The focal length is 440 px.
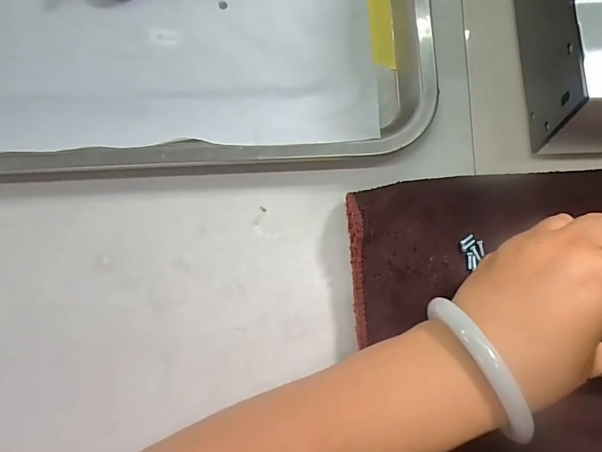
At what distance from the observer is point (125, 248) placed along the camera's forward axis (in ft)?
0.969

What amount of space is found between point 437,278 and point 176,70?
0.212 metres

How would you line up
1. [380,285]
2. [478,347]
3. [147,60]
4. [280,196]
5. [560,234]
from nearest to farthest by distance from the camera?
[478,347]
[560,234]
[380,285]
[280,196]
[147,60]

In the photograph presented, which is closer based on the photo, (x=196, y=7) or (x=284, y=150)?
(x=284, y=150)

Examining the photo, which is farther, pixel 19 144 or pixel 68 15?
pixel 68 15

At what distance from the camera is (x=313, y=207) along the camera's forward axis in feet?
0.891

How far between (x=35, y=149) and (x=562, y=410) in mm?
329

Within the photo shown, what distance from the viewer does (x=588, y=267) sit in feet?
0.569

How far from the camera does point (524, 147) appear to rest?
0.255 m

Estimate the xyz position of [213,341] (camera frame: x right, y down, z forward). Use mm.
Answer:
(-45, 64, 267)

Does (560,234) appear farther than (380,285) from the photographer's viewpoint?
No

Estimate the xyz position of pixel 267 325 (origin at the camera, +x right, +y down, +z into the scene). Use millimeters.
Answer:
(-17, 56, 267)

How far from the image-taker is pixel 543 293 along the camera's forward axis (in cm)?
17.4

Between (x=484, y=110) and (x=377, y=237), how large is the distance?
111 mm

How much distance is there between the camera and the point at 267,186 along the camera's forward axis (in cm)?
27.7

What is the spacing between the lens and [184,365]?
0.266 metres

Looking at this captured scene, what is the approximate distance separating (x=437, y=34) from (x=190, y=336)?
245mm

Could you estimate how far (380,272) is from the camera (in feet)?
0.818

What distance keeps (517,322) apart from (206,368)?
171 mm

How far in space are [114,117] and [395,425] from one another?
0.785 ft

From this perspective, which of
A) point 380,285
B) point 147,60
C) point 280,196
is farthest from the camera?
point 147,60

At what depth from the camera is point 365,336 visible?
0.243 meters

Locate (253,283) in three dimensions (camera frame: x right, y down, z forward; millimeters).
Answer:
(-25, 33, 274)
